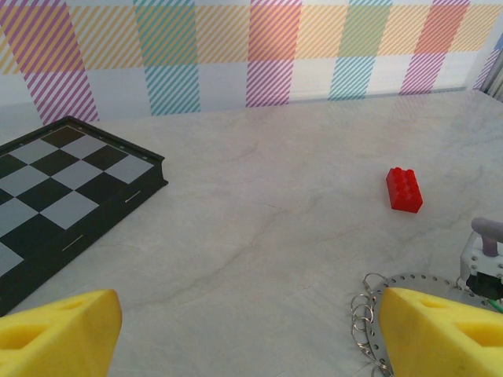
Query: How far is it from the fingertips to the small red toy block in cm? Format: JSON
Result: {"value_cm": 35.5}
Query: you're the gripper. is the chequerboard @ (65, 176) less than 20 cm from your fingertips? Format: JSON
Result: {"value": false}
